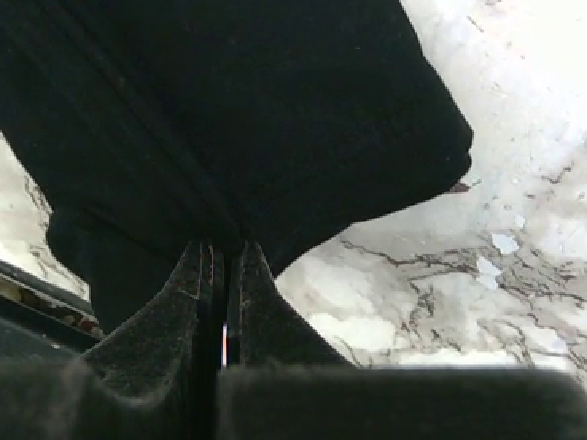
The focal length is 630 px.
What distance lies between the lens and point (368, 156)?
16.0 cm

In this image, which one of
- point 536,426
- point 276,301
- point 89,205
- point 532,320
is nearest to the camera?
point 536,426

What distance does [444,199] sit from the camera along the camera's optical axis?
0.17 meters

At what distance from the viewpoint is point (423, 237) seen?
0.590ft

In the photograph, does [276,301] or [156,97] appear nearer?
[276,301]

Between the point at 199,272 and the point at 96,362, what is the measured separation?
0.142 ft

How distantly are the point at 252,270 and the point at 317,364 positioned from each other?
43mm

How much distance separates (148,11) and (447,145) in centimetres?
8.2

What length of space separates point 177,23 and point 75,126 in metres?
0.04

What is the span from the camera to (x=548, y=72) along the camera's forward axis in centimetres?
15.5

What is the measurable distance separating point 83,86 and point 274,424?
0.14m

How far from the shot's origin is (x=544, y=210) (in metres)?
0.17

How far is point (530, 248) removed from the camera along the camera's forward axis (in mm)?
181

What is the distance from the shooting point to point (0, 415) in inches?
1.27

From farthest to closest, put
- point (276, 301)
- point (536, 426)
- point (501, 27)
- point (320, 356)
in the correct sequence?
point (501, 27)
point (276, 301)
point (320, 356)
point (536, 426)

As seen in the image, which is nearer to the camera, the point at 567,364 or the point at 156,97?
the point at 156,97

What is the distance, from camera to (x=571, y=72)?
155mm

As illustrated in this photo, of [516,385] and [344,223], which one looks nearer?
[516,385]

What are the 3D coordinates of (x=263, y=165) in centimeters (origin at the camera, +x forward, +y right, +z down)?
(16.2, -0.8, -1.4)

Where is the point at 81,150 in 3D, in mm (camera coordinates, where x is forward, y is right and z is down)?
(162, -56, -19)

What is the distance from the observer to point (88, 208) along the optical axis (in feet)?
0.56

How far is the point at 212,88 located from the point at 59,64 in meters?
0.04

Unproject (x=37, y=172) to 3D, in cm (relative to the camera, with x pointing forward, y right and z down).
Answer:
(16.8, -7.1, -1.3)
